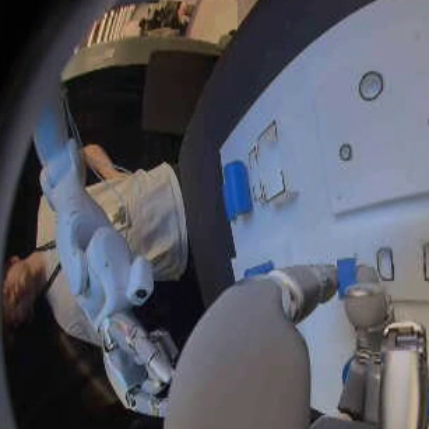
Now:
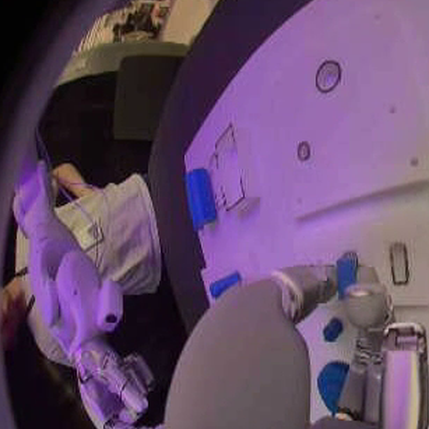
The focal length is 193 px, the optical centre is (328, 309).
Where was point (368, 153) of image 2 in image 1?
[406, 158]
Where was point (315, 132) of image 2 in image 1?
[357, 135]
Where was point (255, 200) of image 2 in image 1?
[294, 194]
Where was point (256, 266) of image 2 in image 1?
[290, 257]
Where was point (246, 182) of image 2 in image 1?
[288, 176]
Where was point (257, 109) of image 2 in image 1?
[299, 110]
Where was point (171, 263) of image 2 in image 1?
[198, 252]
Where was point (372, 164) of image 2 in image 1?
[410, 169]
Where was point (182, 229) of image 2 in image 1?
[213, 220]
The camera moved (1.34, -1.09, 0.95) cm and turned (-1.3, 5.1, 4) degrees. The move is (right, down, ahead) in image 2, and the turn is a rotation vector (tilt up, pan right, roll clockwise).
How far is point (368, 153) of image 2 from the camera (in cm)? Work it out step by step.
Same point in image 1: (406, 158)
Lens distortion: too large to triangulate
Estimated depth ~ 10.8 cm
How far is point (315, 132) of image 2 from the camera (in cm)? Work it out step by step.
Same point in image 1: (357, 135)
Lens distortion: too large to triangulate
Estimated depth ~ 12.0 cm
